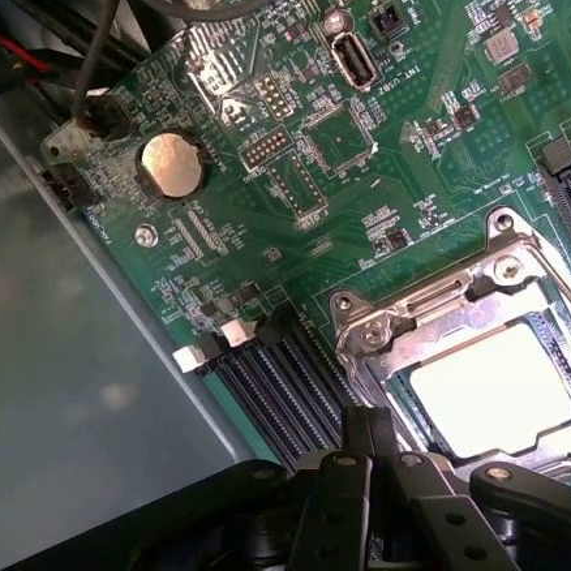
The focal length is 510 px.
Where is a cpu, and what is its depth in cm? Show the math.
Pixel: (494, 402)
Edge pixels: (437, 428), (551, 361)
Size in pixels = √((551 − 437)² + (428 − 361)²) = 132 px
Physical size ≈ 4.2 cm
Distance = focal length × physical size ÷ size in pixels = 510 × 4.2 ÷ 132 = 16.2 cm
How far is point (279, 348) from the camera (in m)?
0.174
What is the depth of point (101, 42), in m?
0.128
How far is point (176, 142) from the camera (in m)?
0.156
